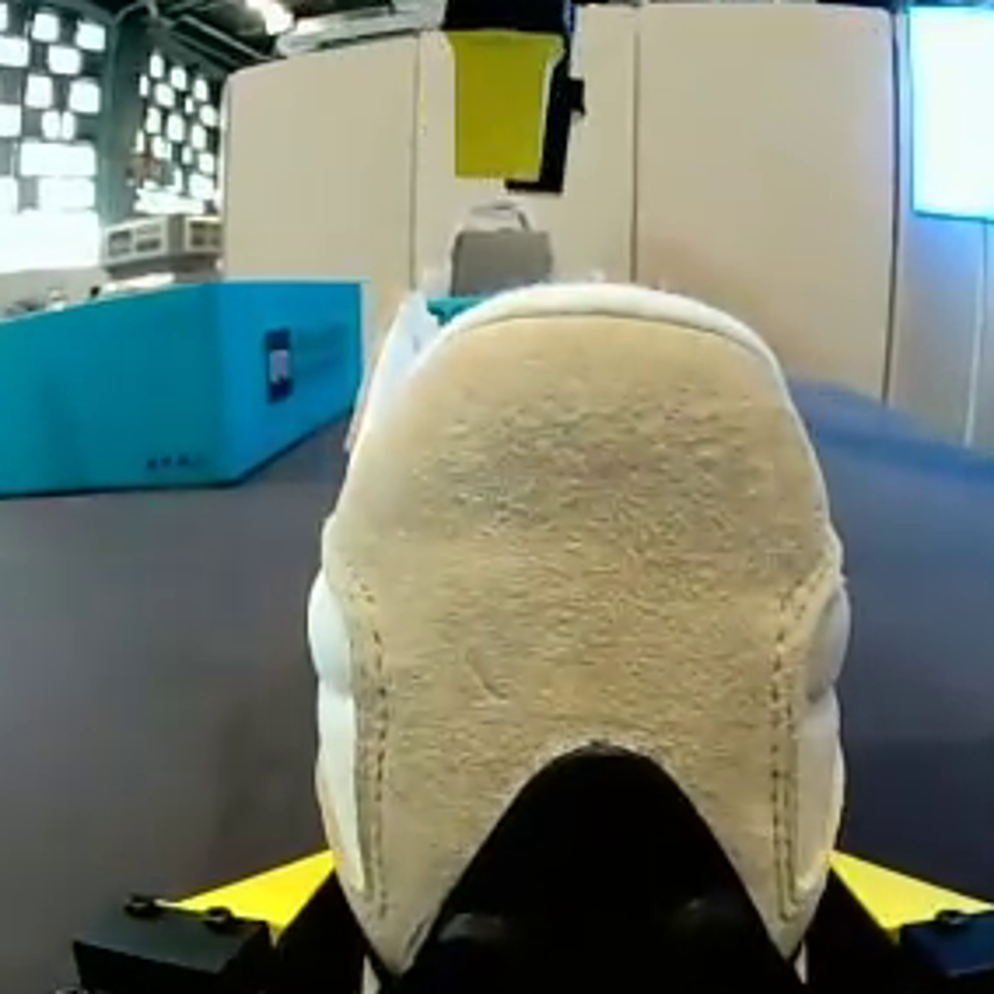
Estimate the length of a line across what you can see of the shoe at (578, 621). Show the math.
True span ≈ 6.8 cm
Edge pixels: (309, 634), (848, 609)
Span in the image = √((848 − 309)² + (634 − 609)²) = 540 px
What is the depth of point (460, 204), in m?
2.226
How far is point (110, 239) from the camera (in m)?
3.492
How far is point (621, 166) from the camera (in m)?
2.051
